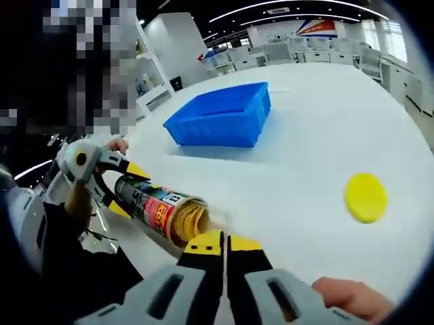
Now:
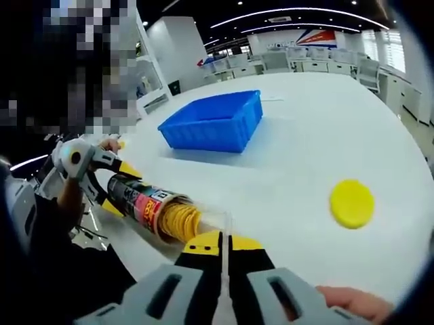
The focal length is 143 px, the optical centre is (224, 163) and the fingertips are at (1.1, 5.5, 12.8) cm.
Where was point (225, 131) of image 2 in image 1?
[235, 125]
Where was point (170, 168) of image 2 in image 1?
[179, 167]
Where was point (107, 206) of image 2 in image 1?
[114, 207]
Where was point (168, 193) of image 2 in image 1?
[180, 196]
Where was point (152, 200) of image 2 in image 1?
[164, 204]
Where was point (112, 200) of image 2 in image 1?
[119, 201]
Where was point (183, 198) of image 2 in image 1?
[196, 200]
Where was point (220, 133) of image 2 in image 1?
[230, 127]
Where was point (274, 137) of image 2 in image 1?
[284, 130]
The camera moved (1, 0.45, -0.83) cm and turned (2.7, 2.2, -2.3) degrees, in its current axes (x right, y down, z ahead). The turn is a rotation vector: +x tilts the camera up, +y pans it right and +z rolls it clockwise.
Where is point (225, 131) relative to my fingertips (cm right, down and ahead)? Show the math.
Same point in image 1: (235, 125)
Lens distortion: small
With the camera's turn undone = (235, 125) rotated by (-2.7, -2.2, 2.3) degrees = (231, 133)
Parallax in x = 231 - 225 = 6 px, too small to triangulate
Depth ≈ 24.4 cm
Right of the camera ≈ 0.3 cm
Down from the camera ≈ -5.6 cm
From the fingertips = (right, down, depth) - fingertips = (0.3, -5.6, 24.4) - (1.1, 5.5, 12.8) = (-0.8, -11.1, 11.6) cm
Between the fingers? no
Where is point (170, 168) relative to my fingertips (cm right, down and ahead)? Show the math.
Same point in image 1: (179, 167)
Lens distortion: small
With the camera's turn undone = (179, 167) rotated by (-2.7, -2.2, 2.3) degrees = (173, 172)
Parallax in y = 172 - 168 = 4 px, too small to triangulate
Depth ≈ 31.0 cm
Right of the camera ≈ -12.2 cm
Down from the camera ≈ 1.3 cm
From the fingertips = (right, down, depth) - fingertips = (-12.2, 1.3, 31.0) - (1.1, 5.5, 12.8) = (-13.3, -4.2, 18.2) cm
Between the fingers? no
